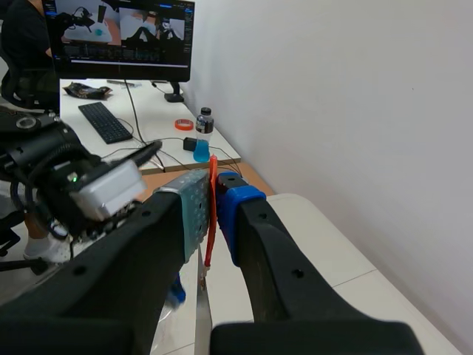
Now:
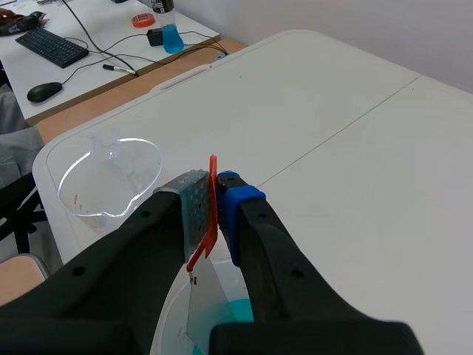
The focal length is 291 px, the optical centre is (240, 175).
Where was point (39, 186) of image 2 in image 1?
hidden
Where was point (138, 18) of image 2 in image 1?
[180, 121]
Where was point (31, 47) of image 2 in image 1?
[88, 117]
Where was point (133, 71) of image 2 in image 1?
[162, 167]
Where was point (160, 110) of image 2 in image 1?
hidden
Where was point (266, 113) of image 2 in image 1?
hidden
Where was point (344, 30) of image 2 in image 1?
[335, 201]
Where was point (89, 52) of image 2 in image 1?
[132, 137]
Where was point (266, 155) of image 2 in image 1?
[245, 302]
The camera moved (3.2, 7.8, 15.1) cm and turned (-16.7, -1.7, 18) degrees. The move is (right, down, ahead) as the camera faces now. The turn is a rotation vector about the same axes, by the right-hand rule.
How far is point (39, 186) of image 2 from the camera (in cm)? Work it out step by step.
In image 1: hidden, so can't triangulate
Estimated depth ≈ 37.2 cm
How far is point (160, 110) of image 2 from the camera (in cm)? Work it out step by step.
In image 1: hidden, so can't triangulate
Estimated depth ≈ 45.2 cm
